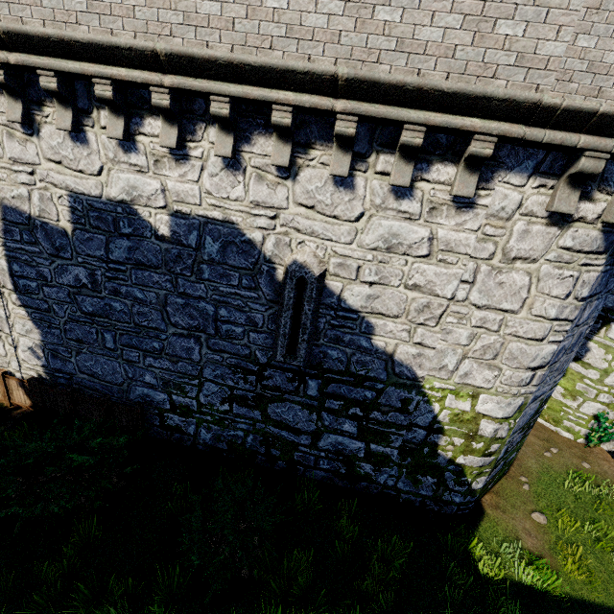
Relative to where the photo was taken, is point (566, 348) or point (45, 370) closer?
point (566, 348)

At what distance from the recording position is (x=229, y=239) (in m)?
5.95

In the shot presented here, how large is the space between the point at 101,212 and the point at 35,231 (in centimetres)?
176

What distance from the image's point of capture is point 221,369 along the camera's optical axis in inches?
281

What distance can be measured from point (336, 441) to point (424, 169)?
6086mm

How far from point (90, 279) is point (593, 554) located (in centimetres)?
1326

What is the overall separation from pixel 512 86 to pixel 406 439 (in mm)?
6643

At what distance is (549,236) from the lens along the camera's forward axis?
504 cm

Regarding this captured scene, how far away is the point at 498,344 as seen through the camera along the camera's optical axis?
19.2 feet

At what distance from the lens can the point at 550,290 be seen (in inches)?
210

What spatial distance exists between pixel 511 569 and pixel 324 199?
28.7ft

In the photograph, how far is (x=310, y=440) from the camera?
7.49 m

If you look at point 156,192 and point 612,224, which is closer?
point 612,224

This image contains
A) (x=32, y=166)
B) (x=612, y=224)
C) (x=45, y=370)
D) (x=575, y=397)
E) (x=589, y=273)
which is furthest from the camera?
(x=575, y=397)

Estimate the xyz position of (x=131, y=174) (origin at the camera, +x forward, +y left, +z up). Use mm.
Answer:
(5797, 3306, 2509)

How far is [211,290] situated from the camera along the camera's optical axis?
21.1ft

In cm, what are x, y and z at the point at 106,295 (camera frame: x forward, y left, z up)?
(690, 450, 27)

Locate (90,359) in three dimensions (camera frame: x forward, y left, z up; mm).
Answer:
(7699, 5426, -1311)

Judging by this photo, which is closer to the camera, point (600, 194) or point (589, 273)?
point (600, 194)

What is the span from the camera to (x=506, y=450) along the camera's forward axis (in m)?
7.29

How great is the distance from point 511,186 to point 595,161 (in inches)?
38.5

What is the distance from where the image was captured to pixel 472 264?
5.39m

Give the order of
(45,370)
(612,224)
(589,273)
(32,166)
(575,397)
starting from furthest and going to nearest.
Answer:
(575,397), (45,370), (32,166), (589,273), (612,224)
